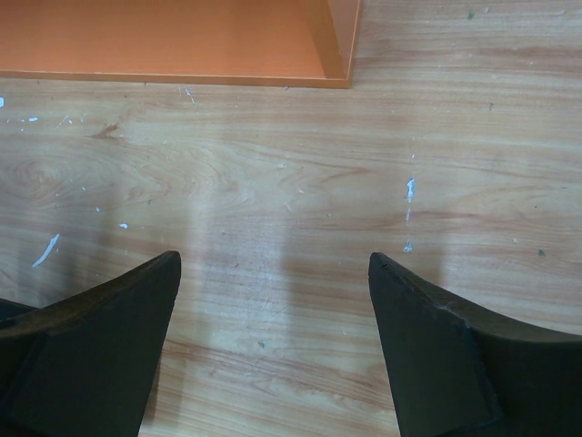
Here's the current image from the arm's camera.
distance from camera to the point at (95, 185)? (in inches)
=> ~10.1 inches
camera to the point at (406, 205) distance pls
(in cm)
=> ~19.8 centimeters
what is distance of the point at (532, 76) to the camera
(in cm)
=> ~18.6 centimeters
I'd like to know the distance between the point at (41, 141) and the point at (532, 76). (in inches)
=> ~13.2 inches
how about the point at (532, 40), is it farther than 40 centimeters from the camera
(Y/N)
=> N
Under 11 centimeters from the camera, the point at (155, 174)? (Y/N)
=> N
